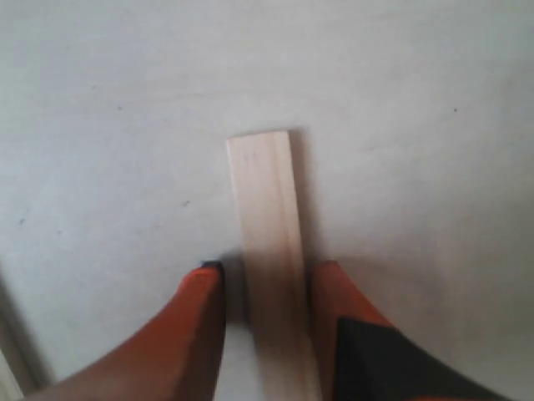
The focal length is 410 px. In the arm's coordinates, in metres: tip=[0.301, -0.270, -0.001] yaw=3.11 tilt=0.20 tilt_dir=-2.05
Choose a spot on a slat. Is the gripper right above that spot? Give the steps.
Slat: pixel (260, 156)
Spot straight below the gripper: (271, 291)
Gap right in the image ≈ -0.003 m
Gap up in the image ≈ 0.040 m
Image right, in the arm's axes = (cos(yaw), sin(yaw)) = (cos(3.11), sin(3.11)) = (-1.000, 0.032)
Image up, in the arm's axes = (-sin(yaw), cos(yaw)) = (-0.032, -1.000)
Move = gap right × image right + gap up × image up = -0.003 × (-1.000, 0.032) + 0.040 × (-0.032, -1.000) = (0.002, -0.040) m
Goal = tip + move = (0.301, -0.270) + (0.002, -0.040) = (0.303, -0.310) m
Distance to move = √(0.002² + (-0.040)²) = 0.040 m
Lined up (within 0.02 m)? 0.040 ≥ 0.02, so no
